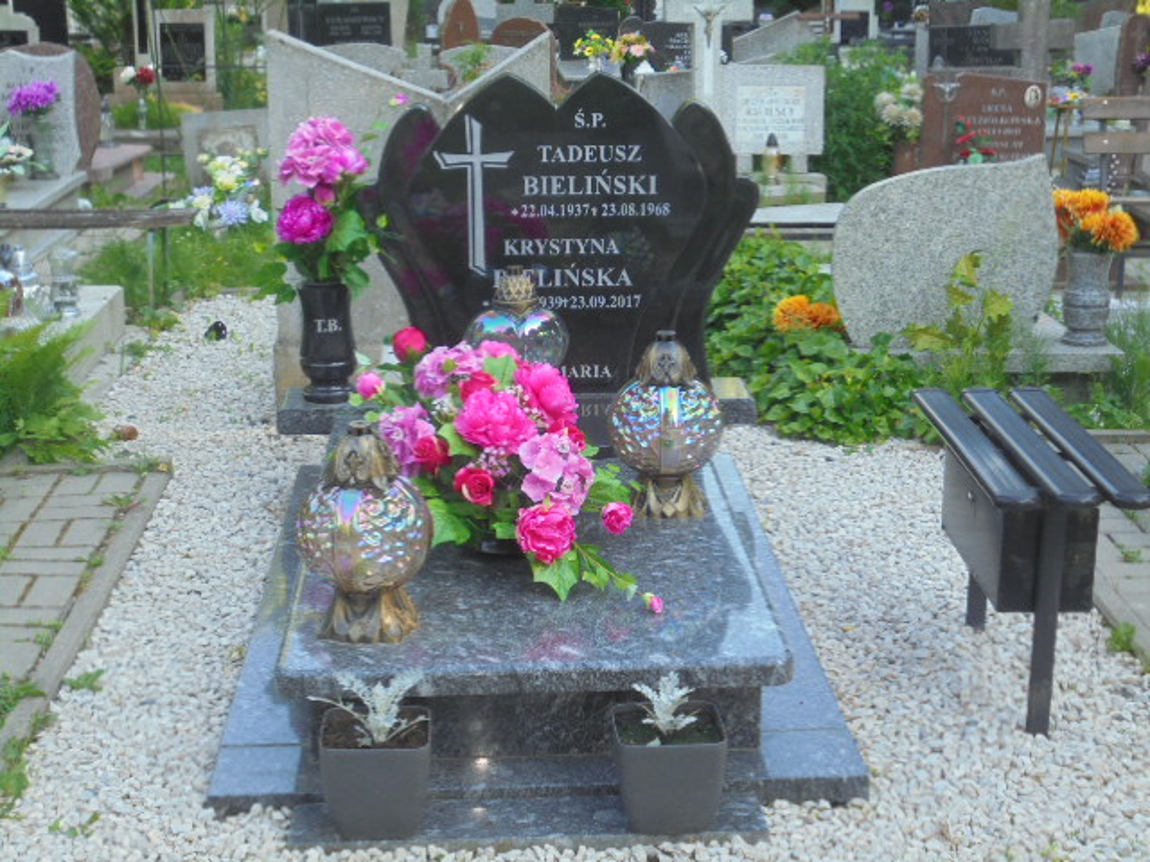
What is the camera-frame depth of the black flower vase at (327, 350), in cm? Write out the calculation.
Opposite edges: (327, 281), (328, 404)
Real span across the line of sight ≈ 28.6 cm
Span in pixels = √((328 - 327)² + (404 - 281)²) = 123 px
Focal length ≈ 1860 px
Depth = focal length · real span / span in pixels = 1860 · 28.6 / 123 = 432.5 cm
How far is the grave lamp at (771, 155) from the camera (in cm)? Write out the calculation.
Opposite edges: (771, 132), (771, 184)
Real span across the line of sight ≈ 22.1 cm
Span in pixels = 184 - 132 = 52 px
Depth = focal length · real span / span in pixels = 1860 · 22.1 / 52 = 790.5 cm
